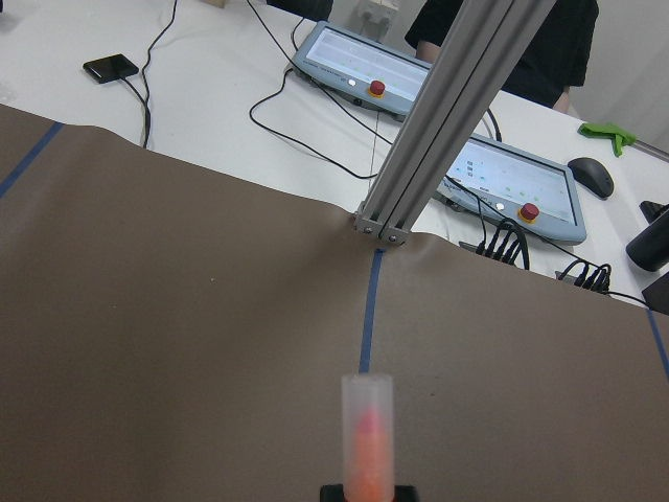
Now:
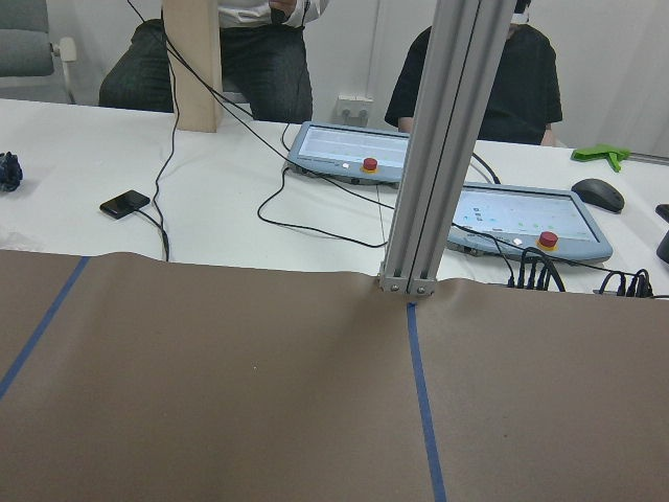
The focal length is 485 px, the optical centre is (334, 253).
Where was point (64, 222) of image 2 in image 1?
[42, 73]
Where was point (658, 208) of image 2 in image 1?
[642, 204]
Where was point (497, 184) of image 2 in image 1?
[497, 141]
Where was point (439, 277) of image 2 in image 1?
[414, 229]
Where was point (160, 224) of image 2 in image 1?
[145, 100]
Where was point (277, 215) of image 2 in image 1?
[269, 120]
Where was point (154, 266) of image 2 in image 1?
[128, 149]
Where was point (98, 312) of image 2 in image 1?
[63, 186]
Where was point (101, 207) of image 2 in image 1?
[85, 66]
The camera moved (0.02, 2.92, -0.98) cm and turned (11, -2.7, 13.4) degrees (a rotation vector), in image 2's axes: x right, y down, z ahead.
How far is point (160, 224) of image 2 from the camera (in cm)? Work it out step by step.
In image 1: (145, 100)
Lens distortion: small
Corrected for the turn = (145, 100) rotated by (-11, 2.7, -13.4) degrees = (158, 241)
Parallax in y = 241 - 224 = 17 px
Pixels from centre = 241 - 253 = -12 px
Depth = (focal length * move down - pixels from centre * move ahead) / parallax = (485 * 2.92 - (-12) * (-0.98)) / 17 = (1416.2 - 11.76) / 17 = 1404.44 / 17 = 82.6 cm
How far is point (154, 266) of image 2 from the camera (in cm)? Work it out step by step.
In image 1: (128, 149)
Lens distortion: small
Corrected for the turn = (128, 149) rotated by (-11, 2.7, -13.4) degrees = (150, 290)
Parallax in y = 290 - 266 = 24 px
Pixels from centre = 290 - 253 = 37 px
Depth = (focal length * move down - pixels from centre * move ahead) / parallax = (485 * 2.92 - 37 * (-0.98)) / 24 = (1416.2 - (-36.26)) / 24 = 1452.46 / 24 = 60.5 cm
